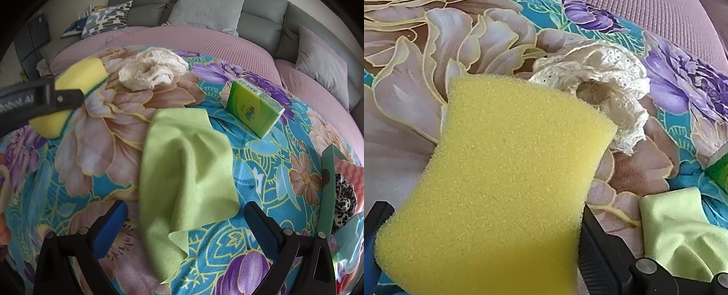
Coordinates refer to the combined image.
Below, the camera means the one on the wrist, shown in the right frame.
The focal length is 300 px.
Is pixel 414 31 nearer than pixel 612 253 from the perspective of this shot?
No

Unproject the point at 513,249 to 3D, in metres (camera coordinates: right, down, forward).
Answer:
(-0.010, 0.034, 0.097)

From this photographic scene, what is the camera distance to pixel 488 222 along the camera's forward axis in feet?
0.322

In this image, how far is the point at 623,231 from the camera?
0.185m

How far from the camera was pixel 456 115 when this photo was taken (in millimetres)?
115

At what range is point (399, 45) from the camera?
0.209m

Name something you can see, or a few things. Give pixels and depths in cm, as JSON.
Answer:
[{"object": "yellow sponge", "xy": [504, 198], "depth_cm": 10.3}, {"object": "green cloth", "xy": [686, 237], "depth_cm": 18.8}]

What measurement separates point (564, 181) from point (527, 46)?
174 millimetres

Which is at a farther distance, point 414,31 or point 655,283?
point 414,31

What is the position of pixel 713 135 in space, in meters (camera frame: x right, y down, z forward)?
(0.169, -0.009, 0.268)

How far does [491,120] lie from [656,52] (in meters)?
0.265

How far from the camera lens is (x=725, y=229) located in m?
0.194

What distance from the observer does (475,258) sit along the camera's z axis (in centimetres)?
9.2

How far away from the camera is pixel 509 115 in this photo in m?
0.119

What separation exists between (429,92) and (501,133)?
107mm

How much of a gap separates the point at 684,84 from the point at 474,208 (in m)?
0.281

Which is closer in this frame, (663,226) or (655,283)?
(655,283)

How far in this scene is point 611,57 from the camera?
0.204 meters
